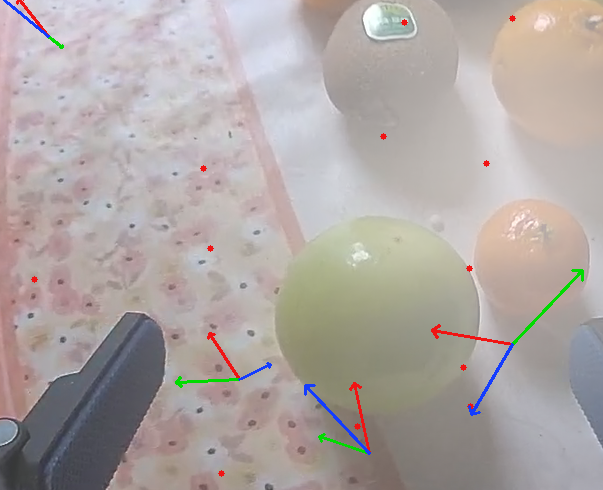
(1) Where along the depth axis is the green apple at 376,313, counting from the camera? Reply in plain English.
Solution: Roughly 122 millimetres.
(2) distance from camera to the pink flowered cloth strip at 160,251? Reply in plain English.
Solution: The pink flowered cloth strip at 160,251 sits about 181 millimetres away.
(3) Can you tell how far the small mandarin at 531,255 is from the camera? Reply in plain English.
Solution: Roughly 144 millimetres.
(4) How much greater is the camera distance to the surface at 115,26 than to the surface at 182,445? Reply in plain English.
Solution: Close to 75 millimetres.
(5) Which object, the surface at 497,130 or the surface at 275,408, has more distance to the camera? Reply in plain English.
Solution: That's the surface at 497,130.
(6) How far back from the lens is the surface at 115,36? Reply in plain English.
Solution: 226 millimetres.
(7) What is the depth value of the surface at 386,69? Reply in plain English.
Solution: The depth is 169 millimetres.
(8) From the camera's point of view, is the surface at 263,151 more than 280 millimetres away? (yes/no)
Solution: No
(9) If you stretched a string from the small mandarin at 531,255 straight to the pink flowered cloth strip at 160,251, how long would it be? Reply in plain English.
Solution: Around 118 millimetres, point to point.
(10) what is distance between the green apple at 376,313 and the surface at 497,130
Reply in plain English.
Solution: About 111 millimetres apart.
